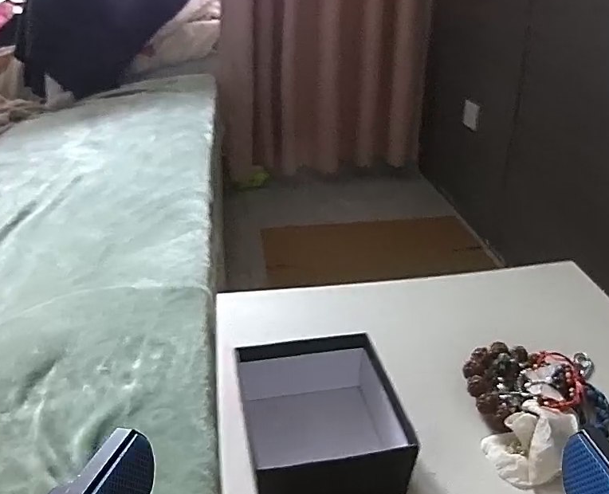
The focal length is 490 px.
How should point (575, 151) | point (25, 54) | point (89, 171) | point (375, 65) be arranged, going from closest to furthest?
point (89, 171) → point (575, 151) → point (25, 54) → point (375, 65)

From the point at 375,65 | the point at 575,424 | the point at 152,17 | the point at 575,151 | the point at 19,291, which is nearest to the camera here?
the point at 575,424

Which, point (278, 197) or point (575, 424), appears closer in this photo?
point (575, 424)

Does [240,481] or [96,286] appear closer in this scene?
[240,481]

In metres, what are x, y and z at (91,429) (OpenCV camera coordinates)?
(-0.177, 0.143, 0.354)

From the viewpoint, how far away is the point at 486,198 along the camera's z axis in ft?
4.896

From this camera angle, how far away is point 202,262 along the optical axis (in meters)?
0.602

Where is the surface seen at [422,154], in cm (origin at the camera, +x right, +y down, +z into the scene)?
(48.8, -39.6, 200.2)

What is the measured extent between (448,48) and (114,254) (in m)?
1.480

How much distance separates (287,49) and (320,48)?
0.123 meters

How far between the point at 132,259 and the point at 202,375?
0.238m

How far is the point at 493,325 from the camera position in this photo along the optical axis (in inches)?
18.49

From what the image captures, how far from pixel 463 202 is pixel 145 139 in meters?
1.099

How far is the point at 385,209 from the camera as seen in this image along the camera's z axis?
1734 millimetres

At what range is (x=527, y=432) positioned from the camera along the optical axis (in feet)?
1.069

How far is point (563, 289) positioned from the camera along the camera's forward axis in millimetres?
519

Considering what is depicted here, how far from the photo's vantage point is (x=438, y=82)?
1.764 m

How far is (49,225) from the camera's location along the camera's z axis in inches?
27.24

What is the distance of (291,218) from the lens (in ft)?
5.508

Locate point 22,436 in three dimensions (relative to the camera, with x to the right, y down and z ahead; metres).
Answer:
(-0.244, 0.152, 0.345)

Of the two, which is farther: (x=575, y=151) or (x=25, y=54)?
(x=25, y=54)

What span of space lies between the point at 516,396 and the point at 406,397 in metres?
0.093

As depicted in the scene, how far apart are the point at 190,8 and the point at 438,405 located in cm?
175.4
